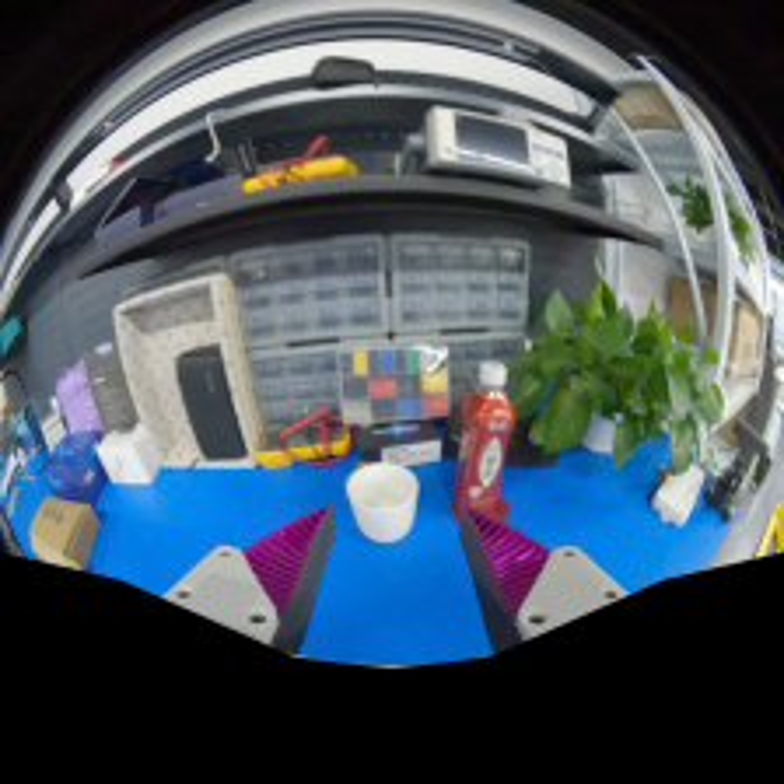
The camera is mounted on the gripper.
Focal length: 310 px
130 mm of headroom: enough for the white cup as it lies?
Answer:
Yes
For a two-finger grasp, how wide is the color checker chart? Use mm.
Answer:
125
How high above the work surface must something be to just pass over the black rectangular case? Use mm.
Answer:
226
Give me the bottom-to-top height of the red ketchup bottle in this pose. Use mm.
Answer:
219
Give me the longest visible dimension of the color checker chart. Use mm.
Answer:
183
